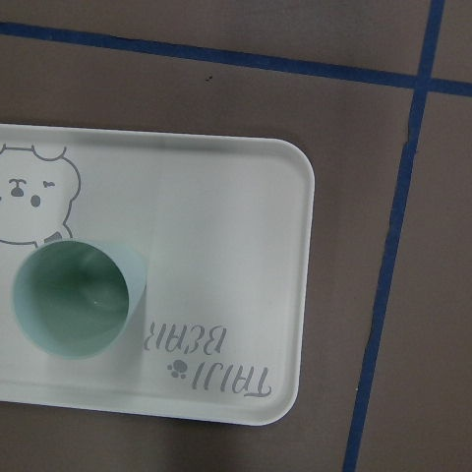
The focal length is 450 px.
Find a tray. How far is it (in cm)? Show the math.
Pixel: (230, 226)
Edge pixels: (104, 410), (119, 131)
Span in the image = √((119 − 104)² + (410 − 131)²) = 279 px
Actual span ≈ 22.3 cm
Depth = focal length × actual span ÷ span in the image = 450 × 22.3 ÷ 279 = 36.0 cm
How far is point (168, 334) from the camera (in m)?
0.37
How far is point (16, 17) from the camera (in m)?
0.36
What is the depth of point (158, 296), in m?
0.36
